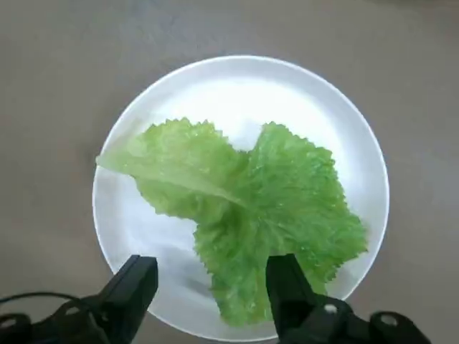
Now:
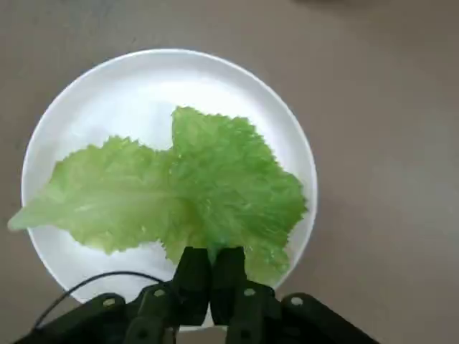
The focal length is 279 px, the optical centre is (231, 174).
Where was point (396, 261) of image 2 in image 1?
out of view
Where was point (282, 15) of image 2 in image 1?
[349, 12]
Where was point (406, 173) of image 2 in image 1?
out of view
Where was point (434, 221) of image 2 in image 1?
out of view
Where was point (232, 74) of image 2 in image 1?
[300, 77]
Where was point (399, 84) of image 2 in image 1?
out of view
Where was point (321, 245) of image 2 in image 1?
[389, 253]
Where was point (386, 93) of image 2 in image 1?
out of view
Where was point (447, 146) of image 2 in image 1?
out of view
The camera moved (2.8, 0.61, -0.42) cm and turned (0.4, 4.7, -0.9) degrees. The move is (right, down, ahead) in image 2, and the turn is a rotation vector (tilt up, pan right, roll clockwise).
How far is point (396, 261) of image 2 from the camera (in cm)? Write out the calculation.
In image 1: out of view, so can't triangulate
Estimated depth ≈ 22.5 cm
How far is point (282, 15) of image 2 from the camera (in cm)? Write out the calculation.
In image 1: (349, 12)
Lens distortion: small
Without the rotation = (349, 12) rotated by (-0.4, -4.7, 0.9) degrees = (325, 21)
Shift in x = 325 - 282 = 43 px
Pixels from centre = 325 - 231 = 94 px
Depth = (focal length × move right - pixels from centre × move ahead) / shift = (279 × 2.8 - 94 × (-0.42)) / 43 = (781.2 - (-39.48)) / 43 = 820.68 / 43 = 19.1 cm
